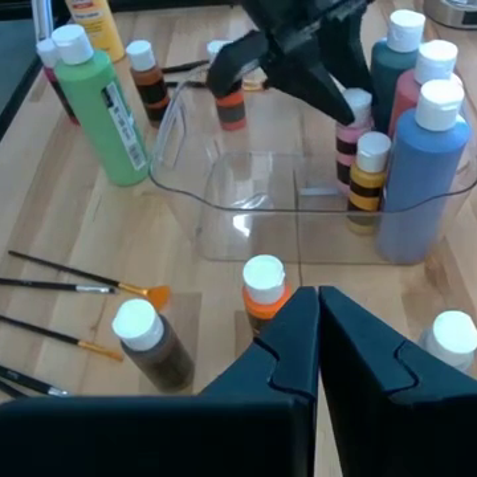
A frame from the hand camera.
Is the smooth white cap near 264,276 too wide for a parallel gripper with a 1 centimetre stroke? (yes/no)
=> yes
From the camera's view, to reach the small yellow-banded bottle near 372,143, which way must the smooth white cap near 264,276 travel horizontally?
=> right
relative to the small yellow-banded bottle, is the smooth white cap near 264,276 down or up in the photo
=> down
